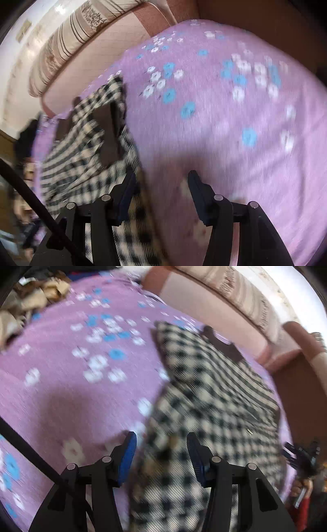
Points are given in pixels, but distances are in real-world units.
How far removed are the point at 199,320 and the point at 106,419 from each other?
0.551 m

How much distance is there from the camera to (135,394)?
0.147 metres

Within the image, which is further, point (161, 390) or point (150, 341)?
point (150, 341)

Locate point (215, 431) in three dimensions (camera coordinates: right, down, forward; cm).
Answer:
(7.7, 4.1, 16.9)

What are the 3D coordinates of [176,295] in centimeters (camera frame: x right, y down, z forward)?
(5.9, -44.2, 37.4)

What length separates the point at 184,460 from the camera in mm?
128

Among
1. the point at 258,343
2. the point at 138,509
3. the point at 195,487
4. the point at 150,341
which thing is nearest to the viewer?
the point at 138,509

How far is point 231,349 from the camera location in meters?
0.335

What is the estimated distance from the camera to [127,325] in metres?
0.207

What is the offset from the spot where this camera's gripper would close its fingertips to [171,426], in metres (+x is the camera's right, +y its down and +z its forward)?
(0.010, -0.008, 0.013)

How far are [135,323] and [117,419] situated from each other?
8.09 inches

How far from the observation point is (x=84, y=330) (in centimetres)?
15.7

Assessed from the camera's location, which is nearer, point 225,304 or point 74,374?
point 74,374

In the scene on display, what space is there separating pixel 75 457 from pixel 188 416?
0.139 meters

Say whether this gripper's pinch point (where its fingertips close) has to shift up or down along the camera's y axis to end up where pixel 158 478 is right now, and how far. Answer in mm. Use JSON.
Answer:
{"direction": "down", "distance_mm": 40}

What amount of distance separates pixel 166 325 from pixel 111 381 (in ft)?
0.496

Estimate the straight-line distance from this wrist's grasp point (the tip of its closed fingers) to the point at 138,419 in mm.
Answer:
31

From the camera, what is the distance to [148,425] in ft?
0.441

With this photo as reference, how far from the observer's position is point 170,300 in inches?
15.50

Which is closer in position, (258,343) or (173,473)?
(173,473)

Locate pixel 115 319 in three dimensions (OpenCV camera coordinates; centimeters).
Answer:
(-9.7, -17.1, 20.3)

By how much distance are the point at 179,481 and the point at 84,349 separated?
0.677 ft

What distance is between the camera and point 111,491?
0.051 m

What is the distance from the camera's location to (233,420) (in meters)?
0.198

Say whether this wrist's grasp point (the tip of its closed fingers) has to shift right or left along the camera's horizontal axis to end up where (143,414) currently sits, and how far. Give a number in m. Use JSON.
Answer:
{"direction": "left", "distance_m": 0.021}

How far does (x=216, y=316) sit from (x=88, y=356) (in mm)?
549

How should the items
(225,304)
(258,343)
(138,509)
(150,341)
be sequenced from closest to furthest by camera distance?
(138,509) → (150,341) → (225,304) → (258,343)
